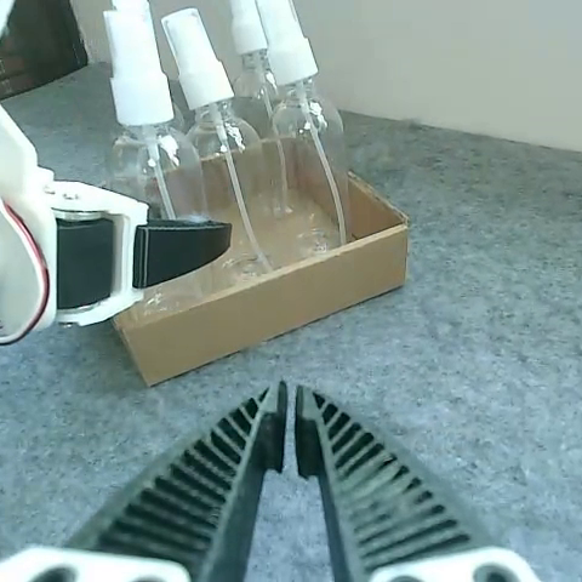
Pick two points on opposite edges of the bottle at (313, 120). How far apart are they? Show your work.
True span ~ 3.7 cm
Edge pixels: (273, 130), (340, 115)
Span in pixels = sqrt((340 - 273)**2 + (130 - 115)**2) = 69 px
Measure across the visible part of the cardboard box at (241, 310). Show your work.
True span ~ 15.6 cm
Edge pixels: (141, 371), (403, 214)
Span in pixels = sqrt((403 - 141)**2 + (371 - 214)**2) = 305 px
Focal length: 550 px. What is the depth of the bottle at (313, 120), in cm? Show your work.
Distance = focal length * true span / span in pixels = 550 * 3.7 / 69 = 29.5 cm
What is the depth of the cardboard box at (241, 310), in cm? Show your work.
Distance = focal length * true span / span in pixels = 550 * 15.6 / 305 = 28.1 cm
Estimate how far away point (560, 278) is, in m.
0.309
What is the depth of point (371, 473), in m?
0.097
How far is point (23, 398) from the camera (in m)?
0.269
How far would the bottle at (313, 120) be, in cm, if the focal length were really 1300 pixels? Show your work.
Distance = focal length * true span / span in pixels = 1300 * 3.7 / 69 = 69.7 cm
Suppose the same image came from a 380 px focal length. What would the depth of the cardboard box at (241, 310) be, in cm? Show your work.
Distance = focal length * true span / span in pixels = 380 * 15.6 / 305 = 19.4 cm
